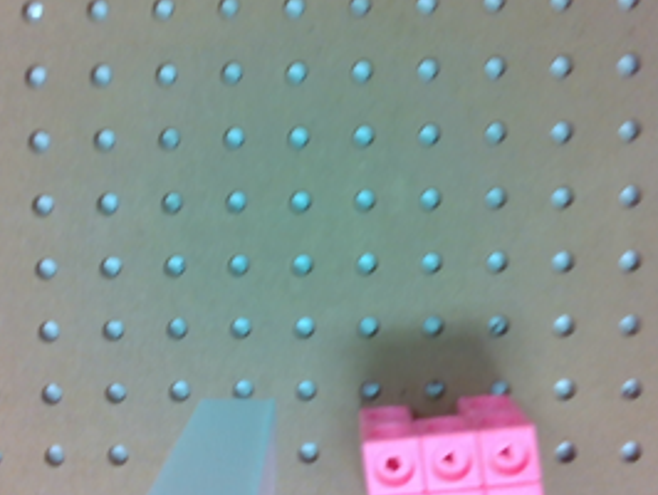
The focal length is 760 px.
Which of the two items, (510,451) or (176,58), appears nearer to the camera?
(510,451)

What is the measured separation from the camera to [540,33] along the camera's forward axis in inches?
11.40

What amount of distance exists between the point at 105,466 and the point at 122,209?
0.10 m

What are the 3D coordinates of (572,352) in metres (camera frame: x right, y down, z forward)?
(0.095, 0.041, 0.300)

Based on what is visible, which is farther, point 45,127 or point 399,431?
point 45,127

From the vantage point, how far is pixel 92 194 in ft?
0.97

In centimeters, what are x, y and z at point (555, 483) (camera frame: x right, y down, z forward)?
(8.9, 9.3, 30.5)

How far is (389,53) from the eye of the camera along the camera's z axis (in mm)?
290

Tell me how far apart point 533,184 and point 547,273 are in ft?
0.12

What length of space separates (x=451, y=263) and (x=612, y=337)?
6.8 centimetres

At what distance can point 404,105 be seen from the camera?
0.29 m

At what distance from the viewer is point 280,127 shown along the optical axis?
29.3 centimetres

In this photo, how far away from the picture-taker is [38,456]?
0.30m

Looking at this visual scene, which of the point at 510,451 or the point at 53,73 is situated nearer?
the point at 510,451

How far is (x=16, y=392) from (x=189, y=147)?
4.70 inches

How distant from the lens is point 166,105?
0.29 metres

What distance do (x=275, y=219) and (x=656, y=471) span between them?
0.18 m

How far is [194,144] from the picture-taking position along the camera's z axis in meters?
0.29

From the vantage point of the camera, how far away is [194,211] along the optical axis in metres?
0.29

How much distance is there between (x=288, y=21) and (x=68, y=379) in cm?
16.5

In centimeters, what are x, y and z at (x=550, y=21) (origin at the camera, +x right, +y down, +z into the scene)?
(8.4, -8.6, 28.9)
